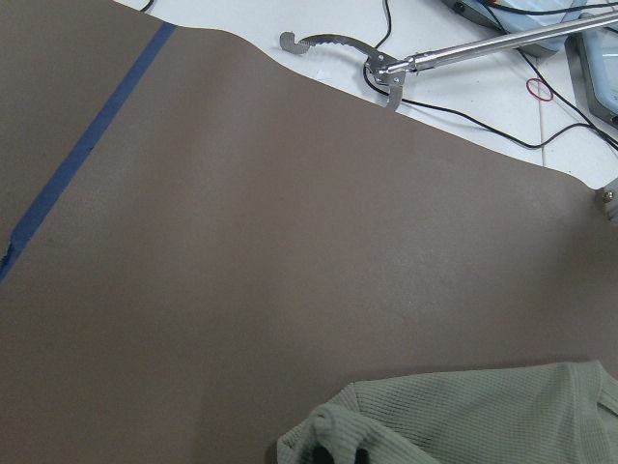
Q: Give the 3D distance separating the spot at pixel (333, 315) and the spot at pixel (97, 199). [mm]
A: Around 148 millimeters
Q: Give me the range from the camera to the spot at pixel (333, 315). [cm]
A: Around 25.5 centimeters
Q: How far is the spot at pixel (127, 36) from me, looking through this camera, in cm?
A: Around 31.7 centimeters
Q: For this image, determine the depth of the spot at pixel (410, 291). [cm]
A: Around 27.7 centimeters
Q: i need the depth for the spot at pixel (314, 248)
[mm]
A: Around 273 millimeters
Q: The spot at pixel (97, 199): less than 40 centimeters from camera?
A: Yes
